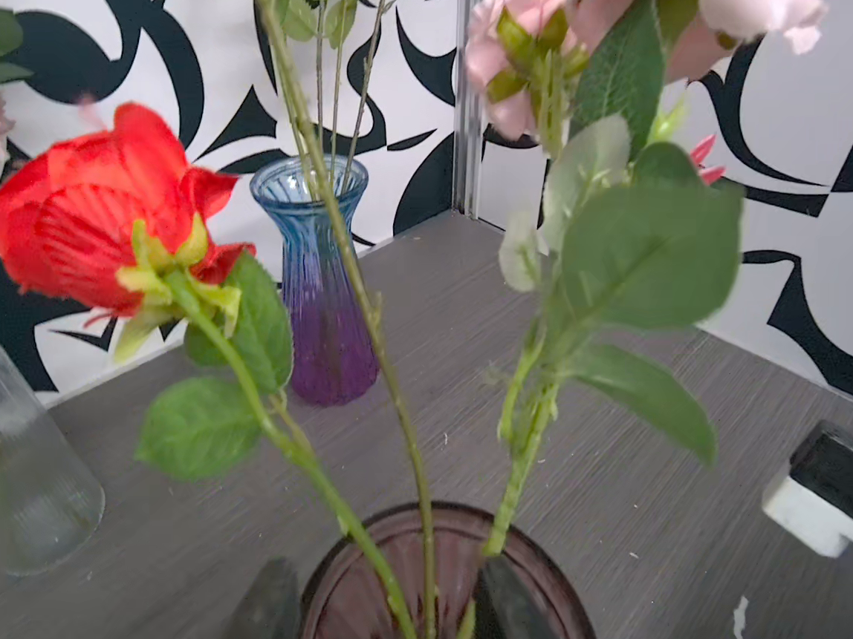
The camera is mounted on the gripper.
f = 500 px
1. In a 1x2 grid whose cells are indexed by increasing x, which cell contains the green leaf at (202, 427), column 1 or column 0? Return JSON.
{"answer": "column 0"}
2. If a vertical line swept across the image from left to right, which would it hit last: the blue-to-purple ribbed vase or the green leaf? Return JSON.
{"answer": "the blue-to-purple ribbed vase"}
